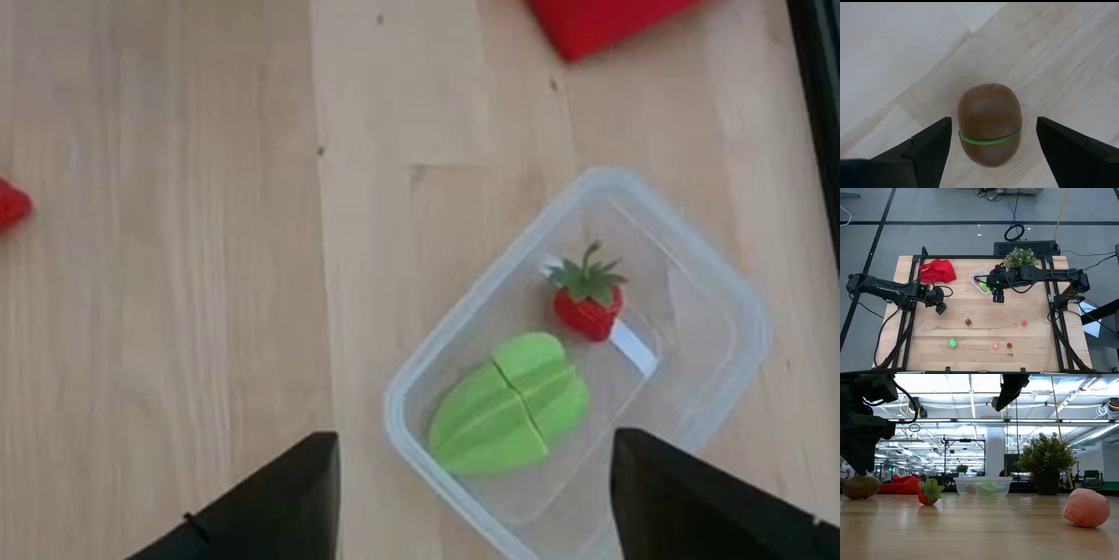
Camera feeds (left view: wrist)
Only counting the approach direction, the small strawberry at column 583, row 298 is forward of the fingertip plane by nine inches.
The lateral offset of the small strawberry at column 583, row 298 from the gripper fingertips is three inches to the right.
